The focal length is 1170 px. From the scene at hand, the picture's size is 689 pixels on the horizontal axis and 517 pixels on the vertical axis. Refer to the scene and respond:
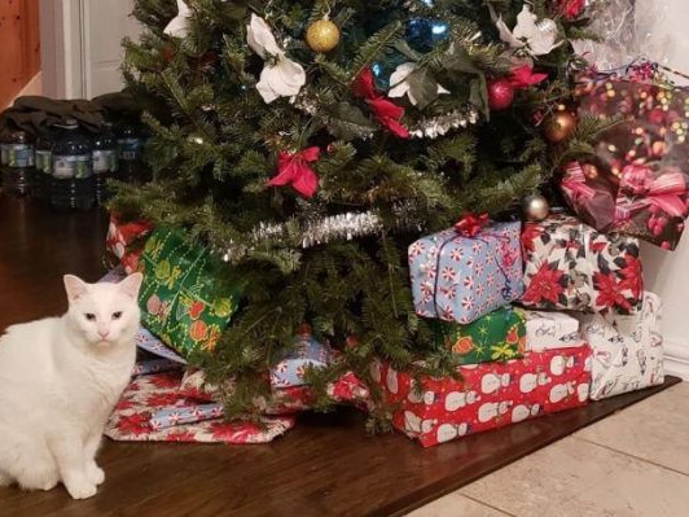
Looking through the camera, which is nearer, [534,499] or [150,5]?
[534,499]

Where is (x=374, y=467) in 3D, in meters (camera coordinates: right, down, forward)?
(0.06, 0.39, 2.21)

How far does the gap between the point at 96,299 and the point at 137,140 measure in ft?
8.63

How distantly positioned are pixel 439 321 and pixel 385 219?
0.23 m

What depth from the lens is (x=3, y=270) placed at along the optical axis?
11.8 feet

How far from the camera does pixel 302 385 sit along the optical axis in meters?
2.33

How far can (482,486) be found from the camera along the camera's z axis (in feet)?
7.03

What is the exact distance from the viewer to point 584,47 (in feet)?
8.72

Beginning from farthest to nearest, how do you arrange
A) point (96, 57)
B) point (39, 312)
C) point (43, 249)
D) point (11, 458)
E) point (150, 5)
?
point (96, 57) > point (43, 249) > point (39, 312) > point (150, 5) > point (11, 458)

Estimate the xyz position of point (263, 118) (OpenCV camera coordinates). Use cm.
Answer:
(-16, -27, 228)

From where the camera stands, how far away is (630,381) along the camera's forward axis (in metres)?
2.58

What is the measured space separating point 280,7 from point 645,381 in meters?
1.15

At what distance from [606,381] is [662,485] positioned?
42cm

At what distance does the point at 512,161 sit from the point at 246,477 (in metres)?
0.91

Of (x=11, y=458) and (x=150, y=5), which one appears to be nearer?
(x=11, y=458)

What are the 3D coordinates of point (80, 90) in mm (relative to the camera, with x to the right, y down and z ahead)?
(-1170, -748, 5208)

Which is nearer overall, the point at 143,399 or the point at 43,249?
the point at 143,399

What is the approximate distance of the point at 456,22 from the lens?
2.27 meters

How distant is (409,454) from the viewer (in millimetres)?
2269

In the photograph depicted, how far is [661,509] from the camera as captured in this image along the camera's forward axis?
2052 millimetres

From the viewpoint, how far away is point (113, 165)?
458 cm

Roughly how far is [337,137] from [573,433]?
77 centimetres

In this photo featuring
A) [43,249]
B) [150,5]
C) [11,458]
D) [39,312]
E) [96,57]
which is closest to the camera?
[11,458]
